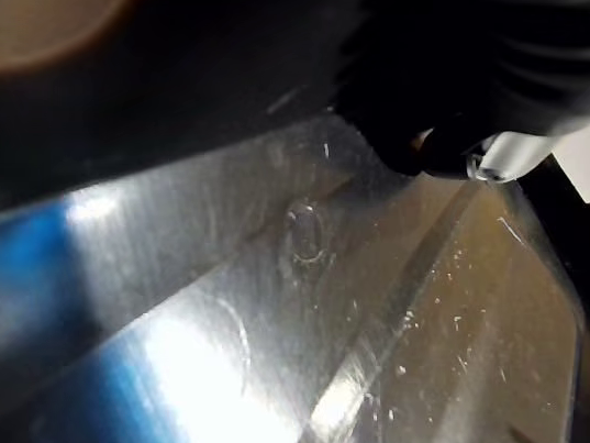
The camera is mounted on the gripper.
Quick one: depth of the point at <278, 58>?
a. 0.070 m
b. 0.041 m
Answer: a.
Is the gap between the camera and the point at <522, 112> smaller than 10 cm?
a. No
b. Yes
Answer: b.
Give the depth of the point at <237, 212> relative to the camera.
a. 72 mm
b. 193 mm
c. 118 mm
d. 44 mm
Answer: a.
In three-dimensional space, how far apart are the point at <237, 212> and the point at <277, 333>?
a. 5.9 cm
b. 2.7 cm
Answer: b.
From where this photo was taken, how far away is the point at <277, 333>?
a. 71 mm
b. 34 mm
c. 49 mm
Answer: a.
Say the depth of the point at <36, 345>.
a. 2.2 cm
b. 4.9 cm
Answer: b.
